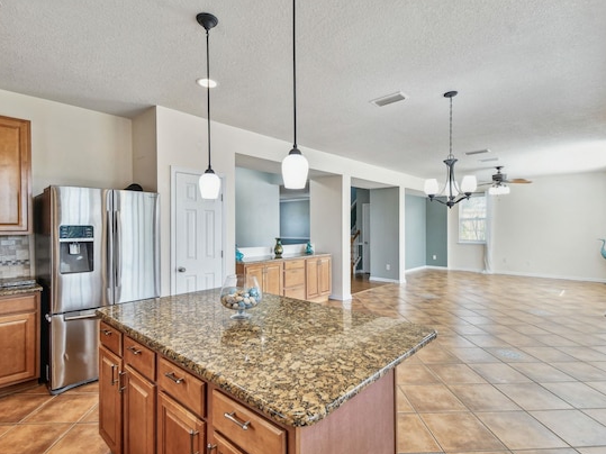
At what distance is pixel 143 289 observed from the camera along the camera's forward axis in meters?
3.16

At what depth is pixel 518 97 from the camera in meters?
3.23

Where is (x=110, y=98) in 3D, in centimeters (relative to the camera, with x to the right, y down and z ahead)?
(-182, -121, 318)

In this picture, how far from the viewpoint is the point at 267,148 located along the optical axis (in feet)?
14.9

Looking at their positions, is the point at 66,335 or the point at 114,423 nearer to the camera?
the point at 114,423

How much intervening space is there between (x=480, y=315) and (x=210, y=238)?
4142 millimetres

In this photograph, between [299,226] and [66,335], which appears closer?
[66,335]

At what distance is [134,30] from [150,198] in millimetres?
1514

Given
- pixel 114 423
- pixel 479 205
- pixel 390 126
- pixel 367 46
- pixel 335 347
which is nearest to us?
pixel 335 347

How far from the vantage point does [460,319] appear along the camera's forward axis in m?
4.86

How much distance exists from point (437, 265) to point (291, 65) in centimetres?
919

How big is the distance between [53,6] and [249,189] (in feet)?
17.0

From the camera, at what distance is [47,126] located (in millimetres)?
3244

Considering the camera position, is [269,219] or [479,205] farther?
[479,205]

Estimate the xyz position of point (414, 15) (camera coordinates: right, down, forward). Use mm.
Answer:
(650, -1236, 1963)

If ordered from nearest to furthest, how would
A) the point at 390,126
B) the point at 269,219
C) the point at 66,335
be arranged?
the point at 66,335
the point at 390,126
the point at 269,219

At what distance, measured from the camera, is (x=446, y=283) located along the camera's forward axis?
775 centimetres

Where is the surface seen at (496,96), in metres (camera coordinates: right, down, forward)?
(1.84, -1.25, 3.19)

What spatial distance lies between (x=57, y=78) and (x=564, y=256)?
10130 mm

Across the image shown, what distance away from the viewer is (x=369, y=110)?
11.8 feet

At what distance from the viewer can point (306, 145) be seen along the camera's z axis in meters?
5.06

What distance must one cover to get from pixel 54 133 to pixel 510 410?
464cm

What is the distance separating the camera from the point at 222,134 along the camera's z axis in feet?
13.1
